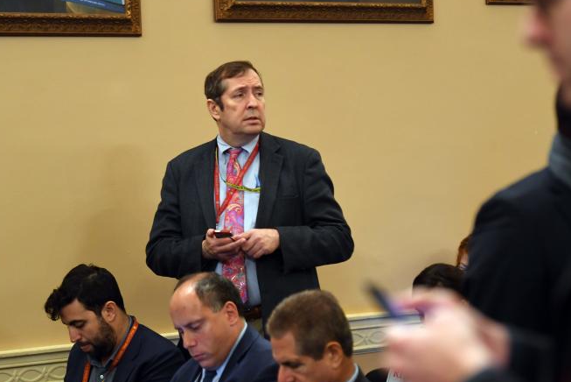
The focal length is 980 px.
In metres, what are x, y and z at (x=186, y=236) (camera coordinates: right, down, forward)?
(-0.47, 0.22, 4.69)

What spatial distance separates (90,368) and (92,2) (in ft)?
6.43

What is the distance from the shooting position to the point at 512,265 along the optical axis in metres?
1.52

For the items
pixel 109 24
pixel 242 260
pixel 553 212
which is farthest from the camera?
pixel 109 24

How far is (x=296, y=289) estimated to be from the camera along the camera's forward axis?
4.49m

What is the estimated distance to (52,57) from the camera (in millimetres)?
5289

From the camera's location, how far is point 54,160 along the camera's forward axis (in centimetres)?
529

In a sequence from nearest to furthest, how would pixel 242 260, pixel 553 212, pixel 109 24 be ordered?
pixel 553 212 < pixel 242 260 < pixel 109 24

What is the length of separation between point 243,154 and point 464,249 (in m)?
1.38

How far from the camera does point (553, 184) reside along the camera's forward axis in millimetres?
1560

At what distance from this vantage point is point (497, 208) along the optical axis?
158cm

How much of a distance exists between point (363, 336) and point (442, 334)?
183 inches

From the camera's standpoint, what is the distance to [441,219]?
6027 millimetres

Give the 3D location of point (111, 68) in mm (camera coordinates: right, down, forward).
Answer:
(-948, -664, 5374)

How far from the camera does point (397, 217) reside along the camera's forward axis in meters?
5.91

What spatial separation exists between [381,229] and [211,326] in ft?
6.89

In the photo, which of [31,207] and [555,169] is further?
[31,207]

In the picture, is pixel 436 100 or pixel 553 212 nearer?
pixel 553 212

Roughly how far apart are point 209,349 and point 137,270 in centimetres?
150

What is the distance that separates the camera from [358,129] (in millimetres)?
5832

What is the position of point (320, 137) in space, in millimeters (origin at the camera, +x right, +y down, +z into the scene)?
(203, -307, 5741)

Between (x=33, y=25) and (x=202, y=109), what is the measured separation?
1011 millimetres
